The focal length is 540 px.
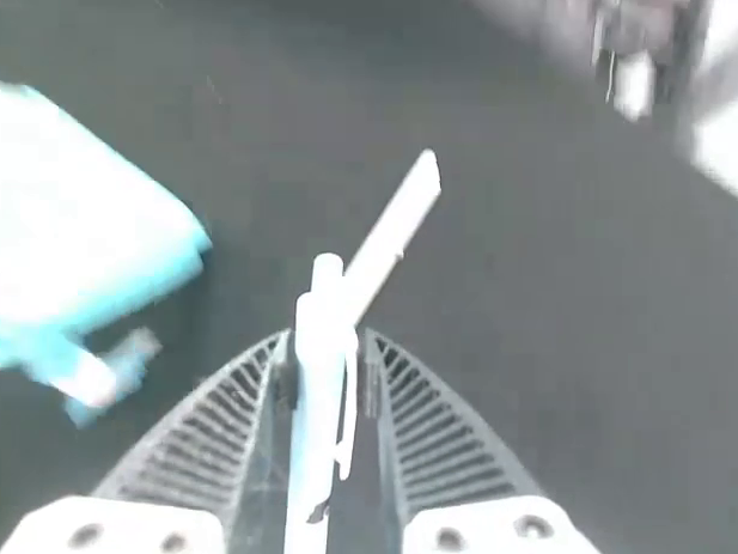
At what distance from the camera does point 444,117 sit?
425 millimetres

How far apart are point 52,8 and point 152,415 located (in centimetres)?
29.6

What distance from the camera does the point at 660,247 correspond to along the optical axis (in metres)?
0.432

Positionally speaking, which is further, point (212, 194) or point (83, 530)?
point (212, 194)

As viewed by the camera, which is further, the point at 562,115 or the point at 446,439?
the point at 562,115

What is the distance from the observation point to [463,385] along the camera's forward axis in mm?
357

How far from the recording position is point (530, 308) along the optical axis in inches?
15.26

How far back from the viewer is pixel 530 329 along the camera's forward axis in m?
0.382

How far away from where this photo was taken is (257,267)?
35.0 centimetres

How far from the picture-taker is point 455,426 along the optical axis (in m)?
0.100

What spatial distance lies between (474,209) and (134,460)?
13.65 inches

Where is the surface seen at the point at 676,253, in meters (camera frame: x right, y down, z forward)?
(0.242, -0.019, 0.434)

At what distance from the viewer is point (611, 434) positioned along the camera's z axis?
369 millimetres

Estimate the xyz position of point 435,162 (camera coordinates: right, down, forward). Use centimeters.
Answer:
(5.1, -8.7, 41.0)

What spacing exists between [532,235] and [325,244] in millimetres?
158

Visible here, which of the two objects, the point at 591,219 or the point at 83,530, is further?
the point at 591,219

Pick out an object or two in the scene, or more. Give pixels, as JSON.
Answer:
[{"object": "light-blue pen", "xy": [317, 409]}, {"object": "pouch", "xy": [78, 218]}]

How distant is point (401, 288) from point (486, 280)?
0.064 meters
